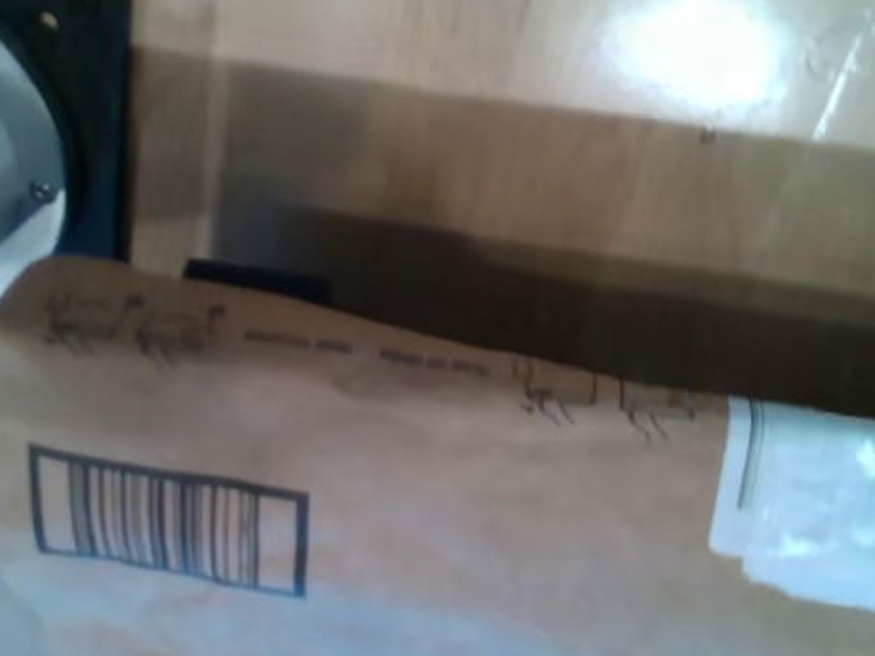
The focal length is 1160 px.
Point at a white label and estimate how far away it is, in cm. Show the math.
Location: (816, 502)
Edge pixels: (825, 604), (856, 417)
Size in the image = sqrt((856 - 825)^2 + (604 - 417)^2) = 190 px
Physical size: about 4.6 cm
Distance from the camera = focal length * physical size / size in the image = 1160 * 4.6 / 190 = 28.1 cm
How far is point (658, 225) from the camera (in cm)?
34.4
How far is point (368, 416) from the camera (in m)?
0.283
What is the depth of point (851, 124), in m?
0.315
